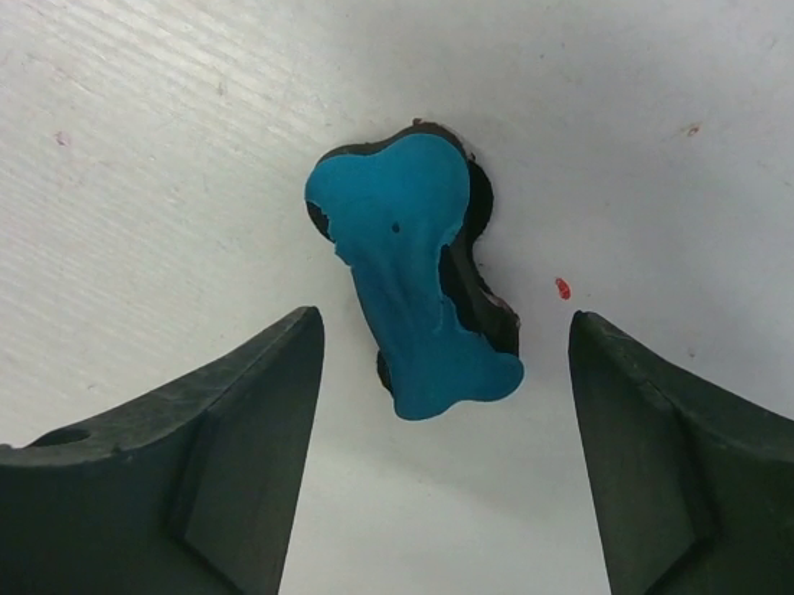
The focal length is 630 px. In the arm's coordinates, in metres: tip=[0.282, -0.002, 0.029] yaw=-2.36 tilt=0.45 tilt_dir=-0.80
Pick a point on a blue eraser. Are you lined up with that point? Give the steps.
Blue eraser: pixel (415, 271)
Going straight down, the gripper lands at: (443, 324)
Gap right in the picture ≈ -0.006 m
Gap up in the picture ≈ 0.014 m
Picture right, in the arm's axes = (cos(yaw), sin(yaw)) = (cos(-2.36), sin(-2.36)) = (-0.710, -0.704)
Picture up, in the arm's axes = (-sin(yaw), cos(yaw)) = (0.704, -0.710)
Move = gap right × picture right + gap up × picture up = -0.006 × (-0.710, -0.704) + 0.014 × (0.704, -0.710) = (0.014, -0.006) m
New position = tip + move = (0.282, -0.002) + (0.014, -0.006) = (0.296, -0.008) m
Length of the move = √(0.014² + (-0.006)²) = 0.015 m
Lined up (within 0.02 m)? 0.015 < 0.02, so yes
